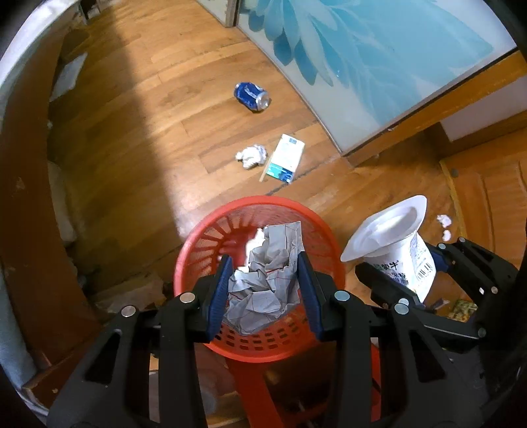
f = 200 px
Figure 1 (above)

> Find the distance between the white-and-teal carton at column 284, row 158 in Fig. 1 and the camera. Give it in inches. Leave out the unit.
23
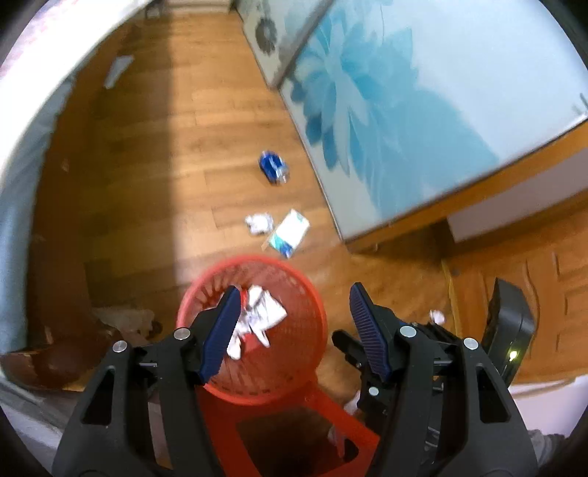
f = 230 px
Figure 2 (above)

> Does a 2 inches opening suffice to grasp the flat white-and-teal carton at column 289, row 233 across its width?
no
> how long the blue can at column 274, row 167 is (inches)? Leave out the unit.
5
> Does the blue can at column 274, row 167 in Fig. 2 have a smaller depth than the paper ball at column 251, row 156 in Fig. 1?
no
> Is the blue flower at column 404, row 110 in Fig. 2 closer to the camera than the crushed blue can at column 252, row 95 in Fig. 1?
yes
